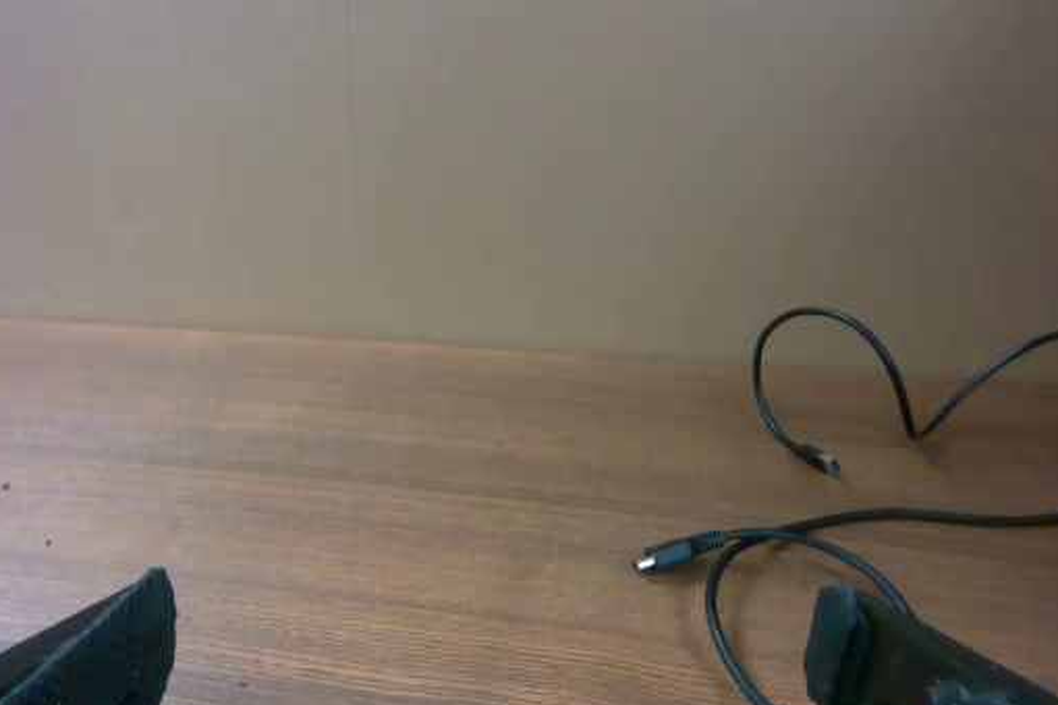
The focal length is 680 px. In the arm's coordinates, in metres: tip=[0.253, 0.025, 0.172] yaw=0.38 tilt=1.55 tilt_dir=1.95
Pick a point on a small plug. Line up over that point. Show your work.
Small plug: at (662, 558)
Where the gripper would land: below the image
Offset right in the image ≈ 0.089 m
Offset up in the image ≈ 0.220 m
Image right, in the arm's axes = (cos(yaw), sin(yaw)) = (cos(0.38), sin(0.38)) = (0.929, 0.371)
Image up, in the arm's axes = (-sin(yaw), cos(yaw)) = (-0.371, 0.929)
Move = offset right × image right + offset up × image up = 0.089 × (0.929, 0.371) + 0.220 × (-0.371, 0.929) = (0.001, 0.237) m
New position = tip + move = (0.253, 0.025) + (0.001, 0.237) = (0.254, 0.262) m
Distance to move = √(0.001² + 0.237²) = 0.237 m
Lined up already (within 0.02 m)? 0.237 ≥ 0.02, so no
